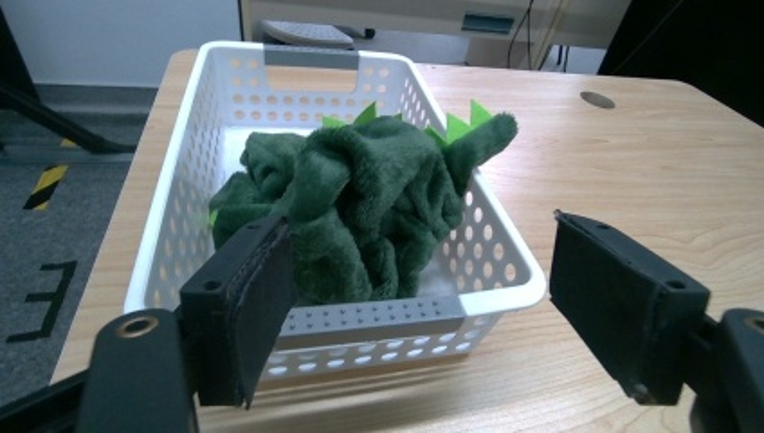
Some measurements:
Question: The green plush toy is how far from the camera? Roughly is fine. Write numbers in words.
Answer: nineteen centimetres

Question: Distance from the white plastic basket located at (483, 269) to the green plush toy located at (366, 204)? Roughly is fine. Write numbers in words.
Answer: eight centimetres

